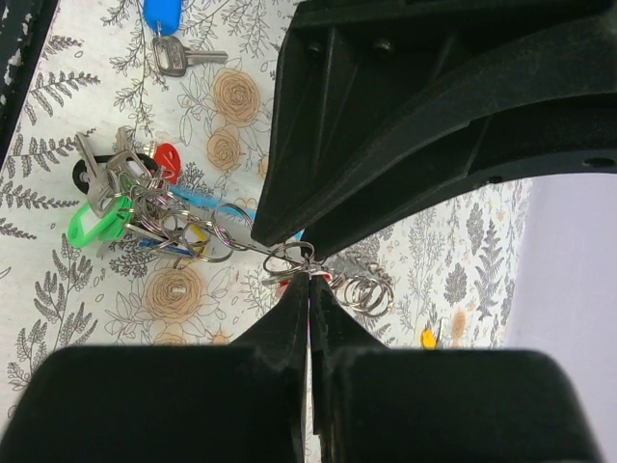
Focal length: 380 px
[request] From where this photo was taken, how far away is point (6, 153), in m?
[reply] 0.190
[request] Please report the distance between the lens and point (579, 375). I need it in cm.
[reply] 57.8
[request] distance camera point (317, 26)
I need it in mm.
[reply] 119
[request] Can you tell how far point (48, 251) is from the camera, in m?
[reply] 0.205
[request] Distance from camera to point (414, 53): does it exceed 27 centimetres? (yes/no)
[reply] No
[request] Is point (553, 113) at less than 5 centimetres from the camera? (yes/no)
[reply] No
